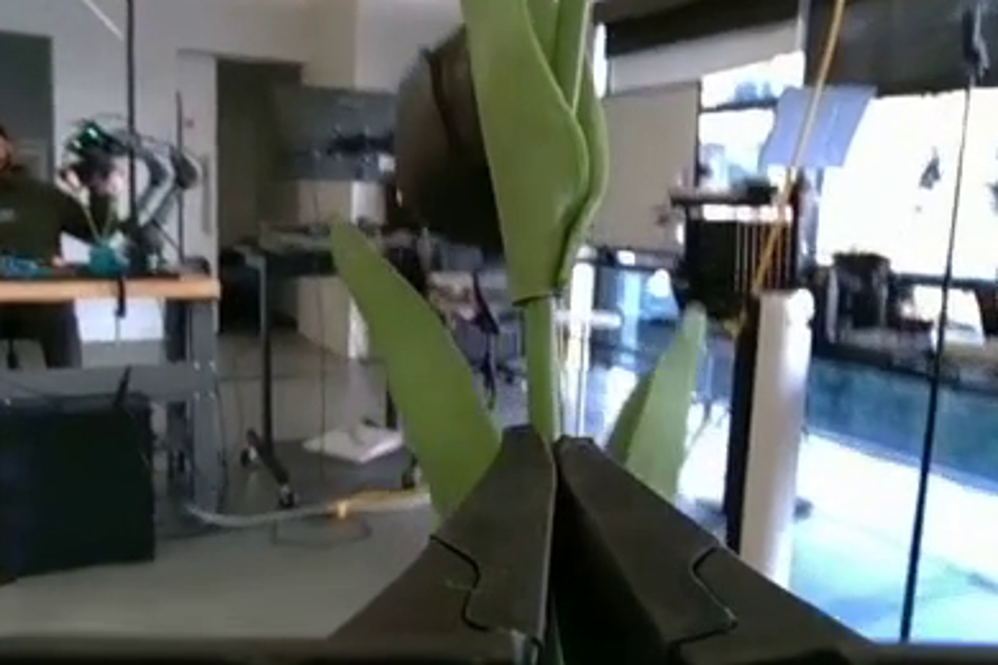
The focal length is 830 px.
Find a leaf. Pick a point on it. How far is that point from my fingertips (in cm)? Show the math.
Where the fingertips would meet: pixel (555, 471), depth: about 11.0 cm
Leaf: pixel (405, 320), depth: about 13.8 cm
Forward = object depth - fingertip depth = 13.8 - 11.0 = 2.8 cm
Right of the fingertips: about -2.2 cm
Down from the fingertips: about -2.0 cm
Total distance = sqrt(forward^2 + right^2 + down^2) = sqrt(2.8^2 + (-2.2)^2 + (-2.0)^2) = 4.1 cm
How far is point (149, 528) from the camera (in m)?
2.65
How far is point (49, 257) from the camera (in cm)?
263.4
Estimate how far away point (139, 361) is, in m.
2.88
